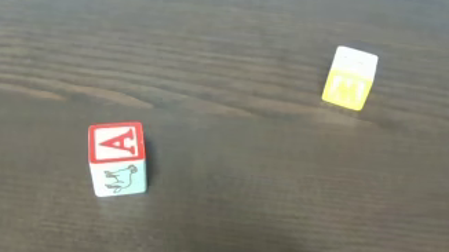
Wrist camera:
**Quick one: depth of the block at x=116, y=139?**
25.0 centimetres

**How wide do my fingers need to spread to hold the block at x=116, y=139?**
3.0 centimetres

